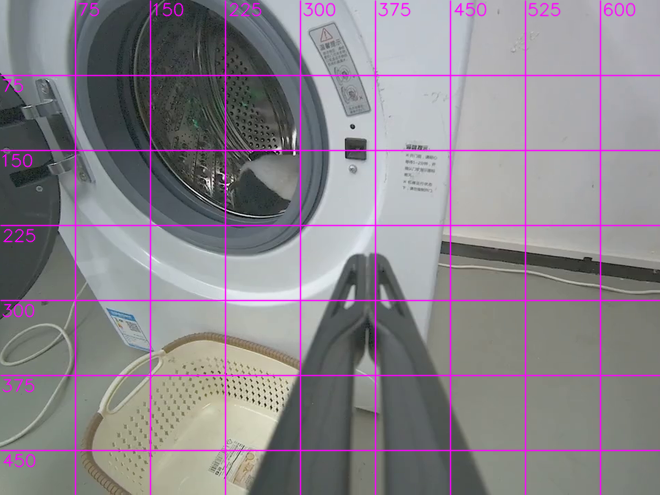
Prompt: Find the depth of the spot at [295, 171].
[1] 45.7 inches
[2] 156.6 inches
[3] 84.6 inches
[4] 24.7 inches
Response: 4

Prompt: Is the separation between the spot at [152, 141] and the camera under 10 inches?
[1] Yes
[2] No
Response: 2

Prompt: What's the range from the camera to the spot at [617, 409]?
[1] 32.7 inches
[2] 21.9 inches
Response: 2

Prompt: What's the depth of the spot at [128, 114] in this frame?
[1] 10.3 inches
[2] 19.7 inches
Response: 2

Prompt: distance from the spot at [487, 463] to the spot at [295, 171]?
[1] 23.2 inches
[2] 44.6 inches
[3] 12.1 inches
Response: 1

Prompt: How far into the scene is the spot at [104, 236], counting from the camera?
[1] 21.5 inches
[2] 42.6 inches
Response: 1

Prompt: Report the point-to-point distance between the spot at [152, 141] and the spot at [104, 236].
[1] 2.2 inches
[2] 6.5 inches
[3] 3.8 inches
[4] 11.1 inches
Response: 2

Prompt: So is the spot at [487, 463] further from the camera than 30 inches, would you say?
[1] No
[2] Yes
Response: 1

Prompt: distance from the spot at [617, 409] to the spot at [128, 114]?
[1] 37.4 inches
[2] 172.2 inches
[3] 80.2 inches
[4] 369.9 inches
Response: 1

